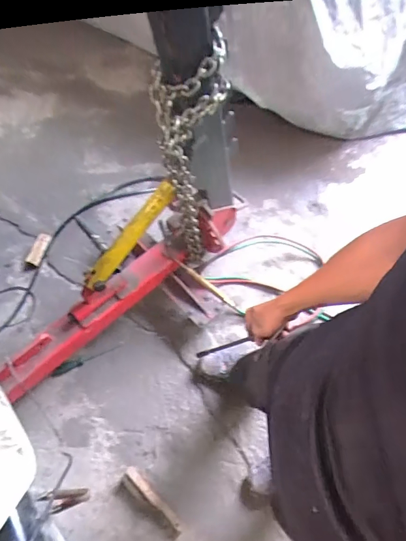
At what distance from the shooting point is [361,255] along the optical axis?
1.670 feet

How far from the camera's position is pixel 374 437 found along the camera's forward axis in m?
0.270

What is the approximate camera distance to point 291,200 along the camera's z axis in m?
1.791

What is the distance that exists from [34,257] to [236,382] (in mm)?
963

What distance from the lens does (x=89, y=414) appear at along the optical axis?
133.6 centimetres

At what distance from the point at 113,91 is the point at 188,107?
60.97 inches

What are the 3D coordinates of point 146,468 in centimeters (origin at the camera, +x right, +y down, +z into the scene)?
(-18.3, 64.1, 125.5)

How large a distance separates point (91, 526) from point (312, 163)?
1.660 metres

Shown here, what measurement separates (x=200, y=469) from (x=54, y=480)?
477 millimetres

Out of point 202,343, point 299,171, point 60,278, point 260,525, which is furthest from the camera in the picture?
point 299,171

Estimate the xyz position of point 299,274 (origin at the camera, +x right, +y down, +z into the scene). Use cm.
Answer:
(38.6, 1.4, 154.6)

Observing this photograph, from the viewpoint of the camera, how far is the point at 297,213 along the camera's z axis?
70.11 inches

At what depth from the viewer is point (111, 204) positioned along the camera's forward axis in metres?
1.744

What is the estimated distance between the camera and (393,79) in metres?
1.827

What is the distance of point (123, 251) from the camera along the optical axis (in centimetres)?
121.8

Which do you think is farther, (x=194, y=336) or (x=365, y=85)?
(x=365, y=85)

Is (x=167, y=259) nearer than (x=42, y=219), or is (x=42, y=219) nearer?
(x=167, y=259)

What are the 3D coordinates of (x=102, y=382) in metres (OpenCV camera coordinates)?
(-0.358, 0.403, 1.387)

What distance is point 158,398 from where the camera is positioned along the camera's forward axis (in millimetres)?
1364

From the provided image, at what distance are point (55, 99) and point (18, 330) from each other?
1.635 metres

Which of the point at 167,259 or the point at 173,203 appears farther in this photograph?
the point at 167,259

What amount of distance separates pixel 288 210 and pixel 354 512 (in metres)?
1.619

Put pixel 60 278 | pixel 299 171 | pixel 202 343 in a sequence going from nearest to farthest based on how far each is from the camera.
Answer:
pixel 202 343 < pixel 60 278 < pixel 299 171
